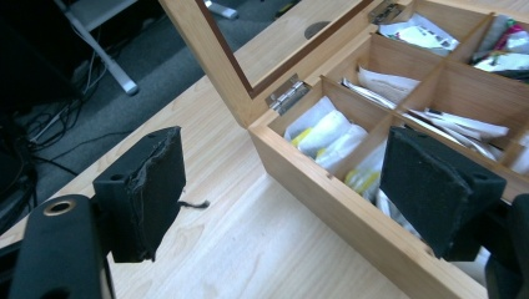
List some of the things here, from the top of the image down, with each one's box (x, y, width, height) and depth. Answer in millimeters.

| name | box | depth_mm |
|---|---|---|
| wooden compartment box | [161, 0, 368, 298] | 242 |
| grey metal table leg | [54, 0, 84, 96] | 1551 |
| white paper packet | [379, 14, 80, 42] | 262 |
| white paper packet | [474, 54, 55, 18] | 218 |
| white paper packet | [358, 67, 61, 38] | 244 |
| white paper packet | [342, 77, 55, 33] | 248 |
| white paper packet | [284, 96, 52, 46] | 243 |
| white paper packet | [297, 110, 54, 48] | 235 |
| white paper packet | [316, 123, 51, 50] | 221 |
| white paper packet | [512, 132, 17, 42] | 191 |
| white paper packet | [344, 142, 43, 60] | 198 |
| white paper packet | [376, 189, 46, 50] | 177 |

